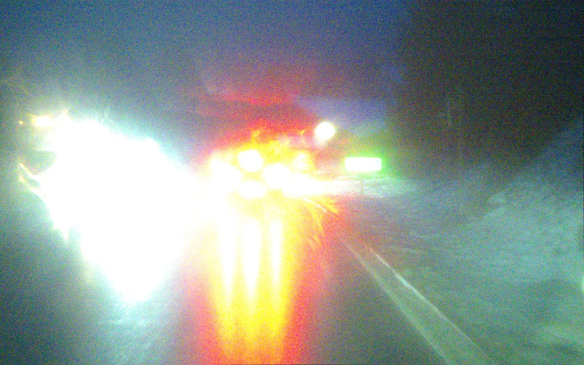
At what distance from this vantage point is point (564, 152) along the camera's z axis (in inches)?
835

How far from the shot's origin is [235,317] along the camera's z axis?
33.4 ft

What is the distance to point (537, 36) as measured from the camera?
24.5m

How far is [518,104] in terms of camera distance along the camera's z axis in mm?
25126

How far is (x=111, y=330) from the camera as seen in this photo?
955 centimetres

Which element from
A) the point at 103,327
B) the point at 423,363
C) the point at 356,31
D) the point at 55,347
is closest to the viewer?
the point at 423,363

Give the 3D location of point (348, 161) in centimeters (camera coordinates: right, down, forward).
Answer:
(179, -52, 3209)

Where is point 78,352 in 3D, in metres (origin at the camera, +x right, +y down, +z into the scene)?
(-1.73, 1.41, 8.49)

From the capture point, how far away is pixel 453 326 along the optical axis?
9.22 m

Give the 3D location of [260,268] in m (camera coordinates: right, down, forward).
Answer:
(-0.84, 2.49, 29.16)

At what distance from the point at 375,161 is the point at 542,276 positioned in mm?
16685

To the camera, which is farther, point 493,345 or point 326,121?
point 326,121

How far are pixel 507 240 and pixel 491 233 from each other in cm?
147

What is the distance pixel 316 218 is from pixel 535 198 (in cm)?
1216

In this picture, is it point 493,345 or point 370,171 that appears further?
point 370,171

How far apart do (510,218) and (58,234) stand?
10.3m

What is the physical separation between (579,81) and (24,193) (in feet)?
53.2

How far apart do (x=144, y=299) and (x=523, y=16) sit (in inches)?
668

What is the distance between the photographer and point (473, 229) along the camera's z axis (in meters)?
20.9

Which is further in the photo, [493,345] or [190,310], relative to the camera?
[190,310]

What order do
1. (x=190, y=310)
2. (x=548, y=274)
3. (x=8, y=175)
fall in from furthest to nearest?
(x=8, y=175)
(x=548, y=274)
(x=190, y=310)

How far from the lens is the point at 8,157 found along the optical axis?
27825mm

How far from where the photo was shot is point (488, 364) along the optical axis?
7563mm
